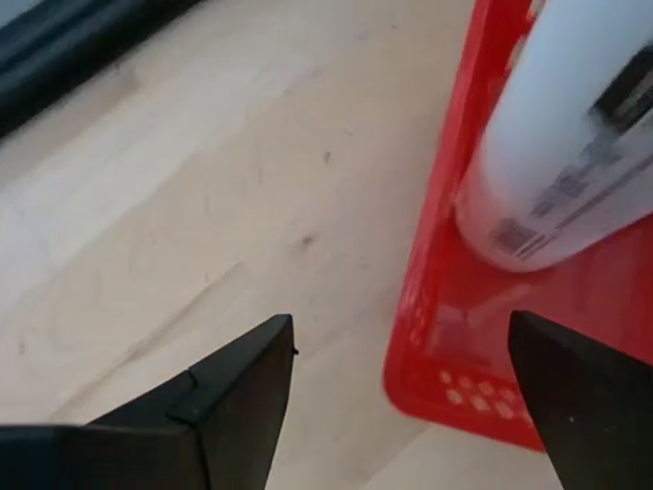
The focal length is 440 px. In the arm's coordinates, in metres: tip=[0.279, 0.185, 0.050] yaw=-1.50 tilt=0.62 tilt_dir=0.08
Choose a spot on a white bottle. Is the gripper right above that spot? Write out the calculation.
White bottle: at (642, 104)
Spot straight below the gripper: (385, 342)
Error right in the image ≈ 0.037 m
Error up in the image ≈ 0.031 m
Image right, in the arm's axes = (cos(yaw), sin(yaw)) = (cos(-1.50), sin(-1.50)) = (0.071, -0.997)
Image up, in the arm's axes = (-sin(yaw), cos(yaw)) = (0.997, 0.071)
Move = error right × image right + error up × image up = 0.037 × (0.071, -0.997) + 0.031 × (0.997, 0.071) = (0.034, -0.035) m
New position = tip + move = (0.279, 0.185) + (0.034, -0.035) = (0.313, 0.150) m
Distance to move = √(0.034² + (-0.035)²) = 0.049 m
Lined up (within 0.02 m)? 0.049 ≥ 0.02, so no
